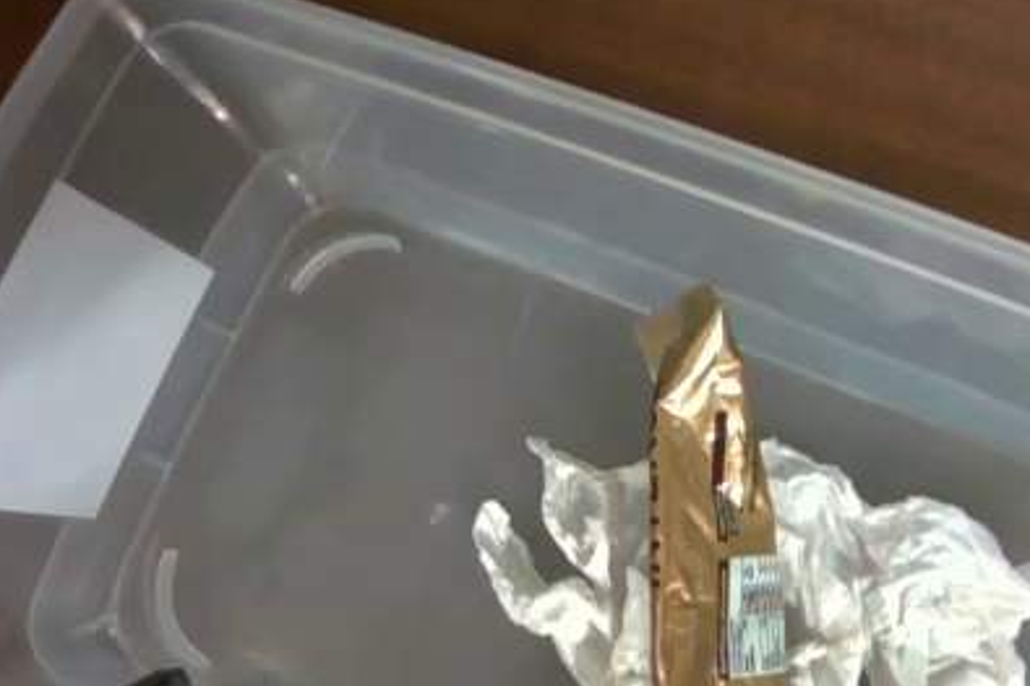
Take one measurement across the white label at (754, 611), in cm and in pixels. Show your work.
Actual span ≈ 2.9 cm
Opposite edges: (752, 556), (757, 673)
Span in the image = √((757 − 752)² + (673 − 556)²) = 117 px
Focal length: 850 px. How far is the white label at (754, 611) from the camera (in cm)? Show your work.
Distance from the camera = focal length × actual span ÷ span in the image = 850 × 2.9 ÷ 117 = 21.1 cm
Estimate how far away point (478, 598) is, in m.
0.256
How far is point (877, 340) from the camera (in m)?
0.239
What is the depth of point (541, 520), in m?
0.259
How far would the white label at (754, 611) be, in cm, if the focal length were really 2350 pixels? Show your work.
Distance from the camera = focal length × actual span ÷ span in the image = 2350 × 2.9 ÷ 117 = 58.2 cm
